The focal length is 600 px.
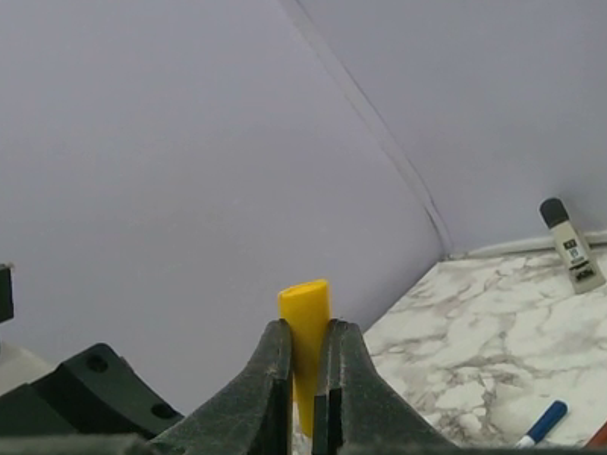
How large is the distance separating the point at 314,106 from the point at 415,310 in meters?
0.32

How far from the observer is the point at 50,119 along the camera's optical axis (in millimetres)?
705

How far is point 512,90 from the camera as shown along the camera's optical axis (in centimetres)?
68.7

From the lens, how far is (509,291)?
2.297ft

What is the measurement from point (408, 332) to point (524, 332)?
0.598ft

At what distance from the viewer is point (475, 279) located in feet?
2.57

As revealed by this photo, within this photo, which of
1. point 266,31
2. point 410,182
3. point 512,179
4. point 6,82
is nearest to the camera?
point 6,82

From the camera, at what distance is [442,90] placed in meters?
0.77

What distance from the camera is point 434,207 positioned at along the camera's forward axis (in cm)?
92.0

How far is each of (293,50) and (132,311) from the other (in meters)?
0.42

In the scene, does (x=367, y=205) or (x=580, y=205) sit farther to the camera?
(x=367, y=205)

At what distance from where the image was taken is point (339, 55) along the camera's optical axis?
0.88 metres

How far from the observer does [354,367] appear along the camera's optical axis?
0.350 ft

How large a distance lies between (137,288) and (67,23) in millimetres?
320

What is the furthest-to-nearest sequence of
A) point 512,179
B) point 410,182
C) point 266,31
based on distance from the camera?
point 410,182 > point 266,31 > point 512,179

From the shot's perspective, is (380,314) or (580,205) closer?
(580,205)

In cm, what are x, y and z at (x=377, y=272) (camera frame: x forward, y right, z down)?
(88.9, 11.1, 6.7)

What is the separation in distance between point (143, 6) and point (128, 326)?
0.40 meters

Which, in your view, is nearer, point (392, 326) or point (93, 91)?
point (93, 91)

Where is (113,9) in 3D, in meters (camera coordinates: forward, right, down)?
(0.750, -0.229, -0.262)

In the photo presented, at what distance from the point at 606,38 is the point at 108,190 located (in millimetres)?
564

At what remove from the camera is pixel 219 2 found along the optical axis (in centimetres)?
81.6

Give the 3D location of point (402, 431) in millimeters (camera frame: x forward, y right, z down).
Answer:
(78, 13, 27)
